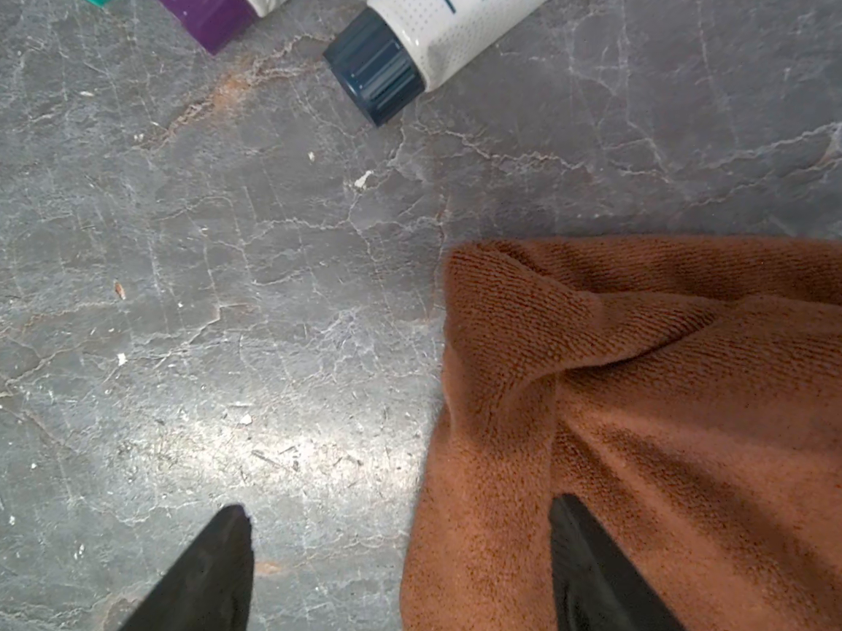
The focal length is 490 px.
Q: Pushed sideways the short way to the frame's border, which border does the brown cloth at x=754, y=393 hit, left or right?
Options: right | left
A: right
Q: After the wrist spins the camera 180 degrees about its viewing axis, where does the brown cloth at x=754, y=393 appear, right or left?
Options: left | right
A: left
